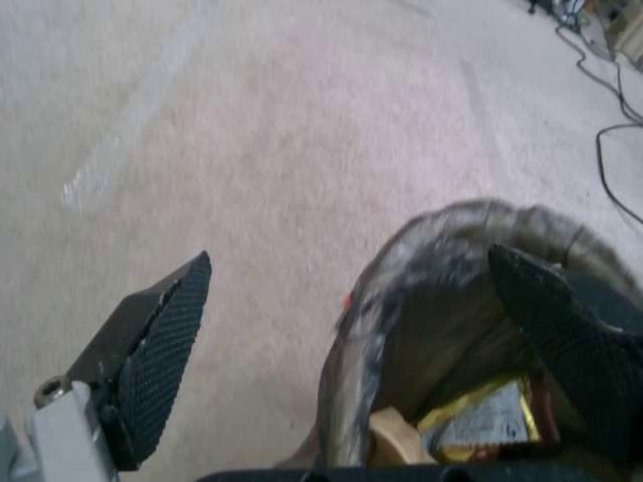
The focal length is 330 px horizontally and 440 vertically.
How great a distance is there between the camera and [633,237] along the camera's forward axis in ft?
2.349

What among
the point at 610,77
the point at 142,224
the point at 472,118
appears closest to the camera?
the point at 142,224

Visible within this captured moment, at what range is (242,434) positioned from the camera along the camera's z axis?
354 millimetres

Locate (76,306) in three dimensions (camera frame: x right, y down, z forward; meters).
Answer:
(-0.266, 0.051, 0.352)

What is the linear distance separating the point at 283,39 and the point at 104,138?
0.384 meters

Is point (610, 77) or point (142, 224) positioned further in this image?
point (610, 77)

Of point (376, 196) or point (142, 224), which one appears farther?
point (376, 196)

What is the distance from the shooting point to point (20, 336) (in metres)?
0.331

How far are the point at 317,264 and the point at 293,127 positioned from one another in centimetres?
20.7

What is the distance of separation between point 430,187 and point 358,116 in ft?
0.557

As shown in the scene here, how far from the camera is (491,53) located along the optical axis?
38.54 inches

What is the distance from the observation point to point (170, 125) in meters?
0.475

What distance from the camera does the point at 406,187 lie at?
1.867 ft

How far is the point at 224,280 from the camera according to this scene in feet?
1.310

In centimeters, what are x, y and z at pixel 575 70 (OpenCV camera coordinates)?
(89.9, -45.9, 113.9)

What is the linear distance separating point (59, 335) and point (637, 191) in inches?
47.50

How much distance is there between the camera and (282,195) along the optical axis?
18.84 inches

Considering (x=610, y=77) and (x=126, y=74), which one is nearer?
(x=126, y=74)

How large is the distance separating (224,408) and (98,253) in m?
0.201

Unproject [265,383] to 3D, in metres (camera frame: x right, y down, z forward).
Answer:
(-0.063, 0.122, 0.378)

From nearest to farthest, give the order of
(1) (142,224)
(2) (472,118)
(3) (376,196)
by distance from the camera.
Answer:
(1) (142,224) → (3) (376,196) → (2) (472,118)

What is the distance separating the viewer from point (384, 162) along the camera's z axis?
0.584m

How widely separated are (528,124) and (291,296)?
30.00 inches
